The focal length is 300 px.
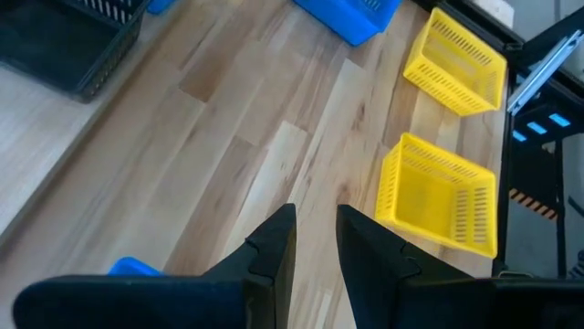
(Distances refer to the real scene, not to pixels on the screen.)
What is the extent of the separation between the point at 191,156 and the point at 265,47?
0.606 feet

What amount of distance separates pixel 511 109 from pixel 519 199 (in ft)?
5.465

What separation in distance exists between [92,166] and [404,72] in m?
0.440

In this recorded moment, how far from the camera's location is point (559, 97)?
608mm

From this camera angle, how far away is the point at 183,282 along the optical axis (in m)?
0.034

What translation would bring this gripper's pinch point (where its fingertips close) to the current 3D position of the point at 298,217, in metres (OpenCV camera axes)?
(-0.005, 0.039, 0.239)

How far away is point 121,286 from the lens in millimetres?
34

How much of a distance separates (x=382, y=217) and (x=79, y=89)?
33.3 centimetres

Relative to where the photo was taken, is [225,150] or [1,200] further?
[225,150]

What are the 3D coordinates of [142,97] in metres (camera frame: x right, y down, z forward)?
(-0.166, -0.077, 0.322)

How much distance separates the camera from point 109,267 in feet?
0.890

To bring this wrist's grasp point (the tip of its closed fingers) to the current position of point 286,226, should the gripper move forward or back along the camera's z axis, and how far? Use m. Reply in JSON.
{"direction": "back", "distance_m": 0.026}

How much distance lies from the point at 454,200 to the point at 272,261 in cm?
43.7

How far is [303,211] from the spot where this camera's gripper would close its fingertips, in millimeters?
245

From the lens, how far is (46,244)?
258 millimetres

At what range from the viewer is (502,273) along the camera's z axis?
405mm

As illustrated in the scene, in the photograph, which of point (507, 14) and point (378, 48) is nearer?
point (378, 48)

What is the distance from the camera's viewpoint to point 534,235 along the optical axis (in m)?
1.790

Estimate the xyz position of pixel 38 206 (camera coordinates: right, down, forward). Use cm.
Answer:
(-23.0, 3.5, 26.3)

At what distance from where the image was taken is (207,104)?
0.347 m

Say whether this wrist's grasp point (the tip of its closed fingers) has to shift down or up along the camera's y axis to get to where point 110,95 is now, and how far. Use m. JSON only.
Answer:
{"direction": "up", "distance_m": 0.085}

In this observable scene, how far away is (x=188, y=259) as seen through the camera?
0.970 ft

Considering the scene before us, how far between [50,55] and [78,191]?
0.133 m

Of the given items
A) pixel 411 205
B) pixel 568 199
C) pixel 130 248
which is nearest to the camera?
pixel 130 248

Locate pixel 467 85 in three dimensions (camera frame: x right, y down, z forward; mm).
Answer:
(307, -145, 519)

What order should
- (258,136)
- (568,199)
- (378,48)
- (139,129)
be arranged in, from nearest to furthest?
1. (139,129)
2. (258,136)
3. (378,48)
4. (568,199)

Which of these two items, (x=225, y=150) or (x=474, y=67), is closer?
(x=225, y=150)
